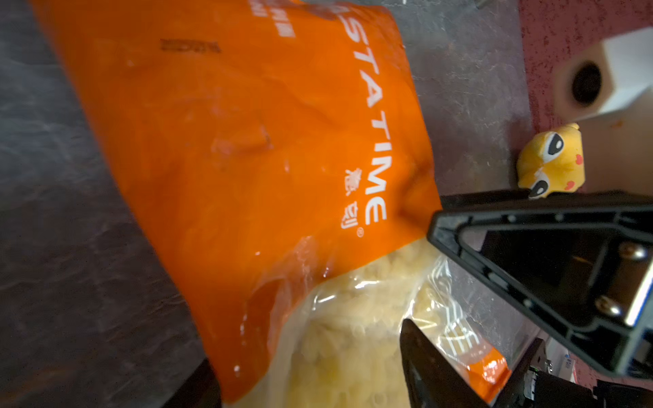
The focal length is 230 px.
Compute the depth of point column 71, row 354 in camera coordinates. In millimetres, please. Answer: 84 millimetres
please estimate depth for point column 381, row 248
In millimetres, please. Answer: 122 millimetres
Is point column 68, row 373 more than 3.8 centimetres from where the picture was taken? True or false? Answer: true
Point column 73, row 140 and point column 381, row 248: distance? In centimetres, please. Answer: 13.9 centimetres
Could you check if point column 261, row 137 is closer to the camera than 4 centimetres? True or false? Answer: false
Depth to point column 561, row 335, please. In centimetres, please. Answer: 9.1 centimetres
